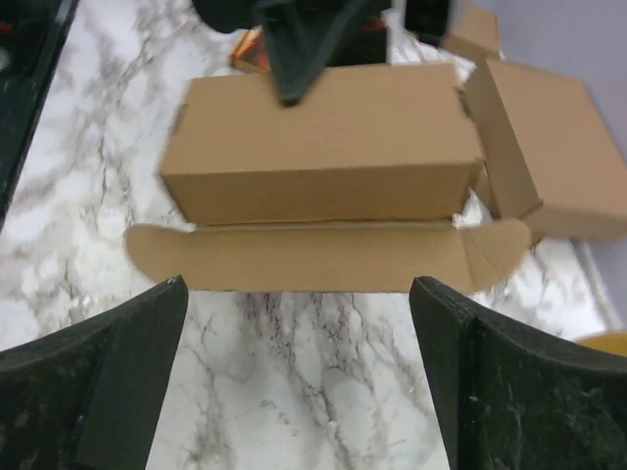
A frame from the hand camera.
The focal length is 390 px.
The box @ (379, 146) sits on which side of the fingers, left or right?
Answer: right
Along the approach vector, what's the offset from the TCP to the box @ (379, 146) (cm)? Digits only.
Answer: 9.1
